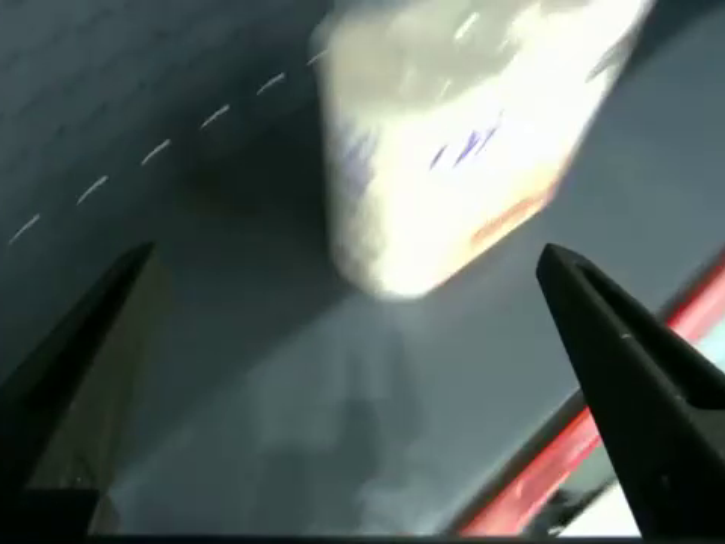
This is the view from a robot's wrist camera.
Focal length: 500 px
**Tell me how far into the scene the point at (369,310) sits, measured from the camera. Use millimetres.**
317

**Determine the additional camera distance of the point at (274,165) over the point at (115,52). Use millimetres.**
86

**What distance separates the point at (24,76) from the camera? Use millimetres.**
262

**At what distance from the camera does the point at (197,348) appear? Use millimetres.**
308

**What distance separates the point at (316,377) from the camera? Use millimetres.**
296

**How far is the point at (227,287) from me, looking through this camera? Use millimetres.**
329

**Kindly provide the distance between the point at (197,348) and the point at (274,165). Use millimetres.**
150

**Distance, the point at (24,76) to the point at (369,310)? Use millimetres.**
240

